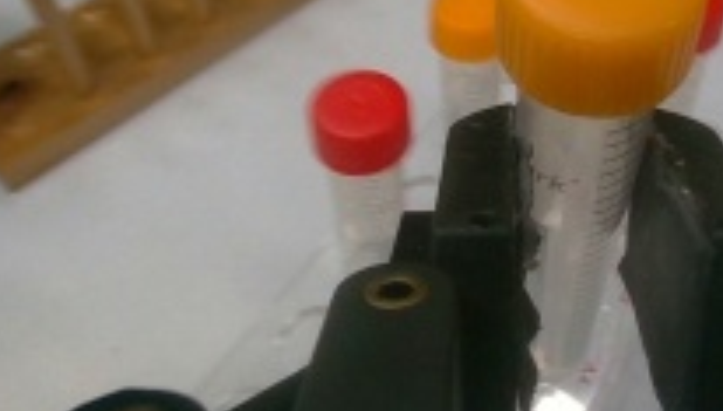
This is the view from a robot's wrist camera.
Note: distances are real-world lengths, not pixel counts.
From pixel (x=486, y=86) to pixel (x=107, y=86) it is 0.200 metres.
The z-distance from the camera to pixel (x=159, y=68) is 0.342 metres.
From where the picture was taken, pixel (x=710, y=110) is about 0.313 metres away.
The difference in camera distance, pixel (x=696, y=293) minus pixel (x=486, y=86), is -0.121 metres.
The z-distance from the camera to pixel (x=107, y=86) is 0.338 metres.
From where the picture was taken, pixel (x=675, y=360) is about 0.078 metres away.
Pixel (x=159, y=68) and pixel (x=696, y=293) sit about 0.302 metres from each other.
